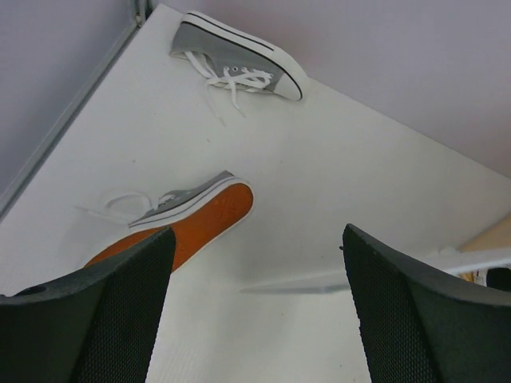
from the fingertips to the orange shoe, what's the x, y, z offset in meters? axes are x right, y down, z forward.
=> (-0.079, 0.009, 0.274)
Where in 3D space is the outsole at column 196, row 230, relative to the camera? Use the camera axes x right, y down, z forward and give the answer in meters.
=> (-0.087, 0.052, 0.427)
